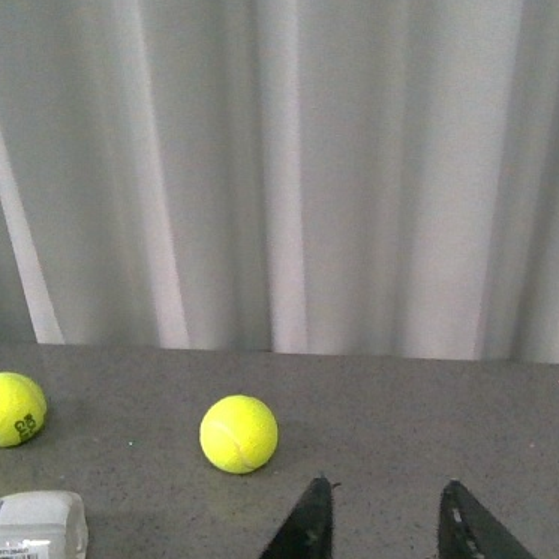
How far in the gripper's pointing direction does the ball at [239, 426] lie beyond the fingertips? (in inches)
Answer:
12.8 in ahead.
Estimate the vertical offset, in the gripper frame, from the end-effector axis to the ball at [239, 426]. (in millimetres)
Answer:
You'd move 223 mm down.
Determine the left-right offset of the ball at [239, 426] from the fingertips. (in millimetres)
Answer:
80 mm left, approximately.
